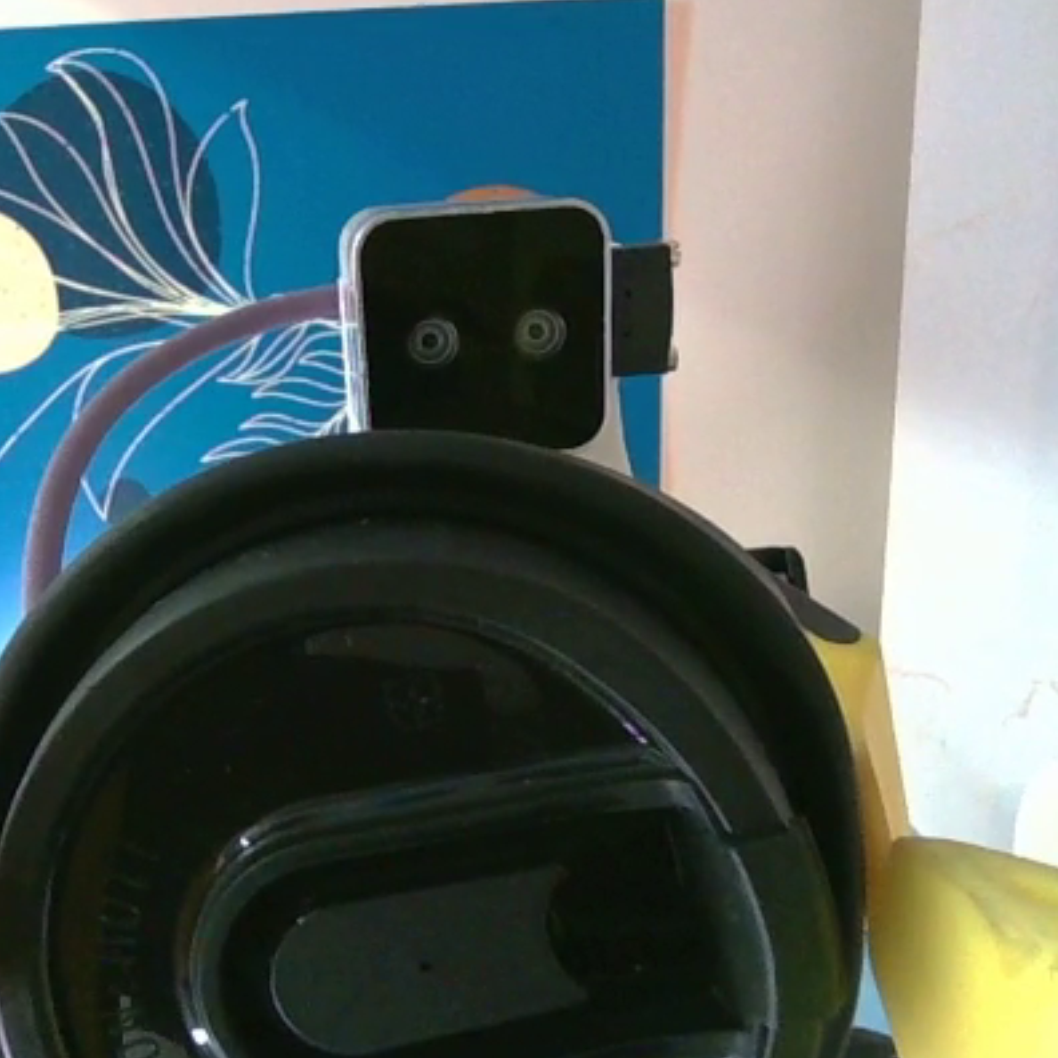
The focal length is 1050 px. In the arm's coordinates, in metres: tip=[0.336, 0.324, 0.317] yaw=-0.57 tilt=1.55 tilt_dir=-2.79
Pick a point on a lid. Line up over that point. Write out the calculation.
Lid: pixel (402, 776)
Going straight down, the gripper lands at: (410, 885)
Offset right in the picture ≈ -0.010 m
Offset up in the picture ≈ 0.012 m
Picture right, in the arm's axes = (cos(yaw), sin(yaw)) = (cos(-0.57), sin(-0.57)) = (0.842, -0.540)
Picture up, in the arm's axes = (-sin(yaw), cos(yaw)) = (0.540, 0.842)
Move = offset right × picture right + offset up × picture up = -0.010 × (0.842, -0.540) + 0.012 × (0.540, 0.842) = (-0.002, 0.016) m
Target = tip + move = (0.336, 0.324) + (-0.002, 0.016) = (0.334, 0.340) m
Distance to move = √((-0.002)² + 0.016²) = 0.016 m
Lined up before moving (within 0.02 m)? 0.016 < 0.02, so yes
